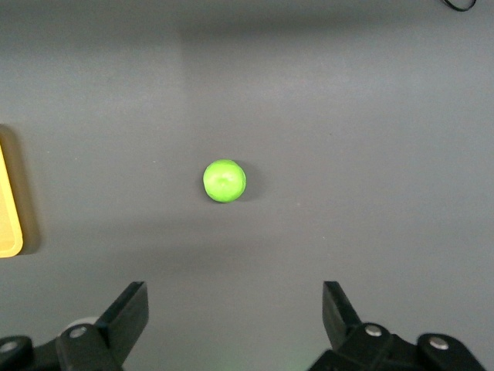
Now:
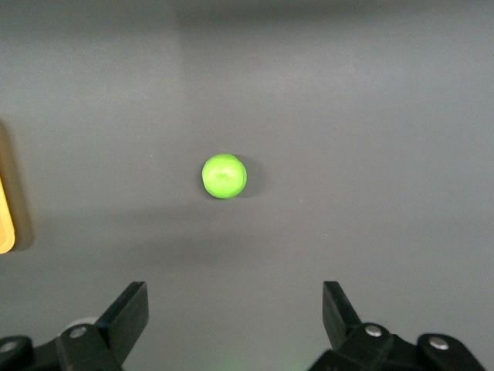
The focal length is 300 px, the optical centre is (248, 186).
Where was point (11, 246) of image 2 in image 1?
[19, 250]
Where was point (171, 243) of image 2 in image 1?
[174, 245]
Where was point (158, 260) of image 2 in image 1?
[161, 262]
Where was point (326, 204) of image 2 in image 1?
[322, 207]
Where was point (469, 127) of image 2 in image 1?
[459, 133]
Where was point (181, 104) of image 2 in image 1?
[183, 112]
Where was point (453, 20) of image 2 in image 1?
[440, 32]
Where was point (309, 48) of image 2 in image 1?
[304, 58]
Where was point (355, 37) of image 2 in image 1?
[348, 48]
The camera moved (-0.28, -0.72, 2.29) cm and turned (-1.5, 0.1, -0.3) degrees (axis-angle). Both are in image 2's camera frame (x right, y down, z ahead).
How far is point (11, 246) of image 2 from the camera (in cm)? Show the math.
Same point in image 1: (19, 250)
Lens distortion: small
Corrected for the turn = (19, 250) rotated by (1.5, -0.1, 0.3) degrees = (19, 241)
Parallax in x = 19 - 11 = 8 px, too small to triangulate
Depth by eye: about 57.0 cm
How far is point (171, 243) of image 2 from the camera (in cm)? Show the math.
Same point in image 1: (174, 245)
Lens distortion: small
Corrected for the turn = (174, 245) rotated by (1.5, -0.1, 0.3) degrees = (174, 237)
Parallax in y = 237 - 243 = -6 px, too small to triangulate
Depth by eye: about 58.9 cm
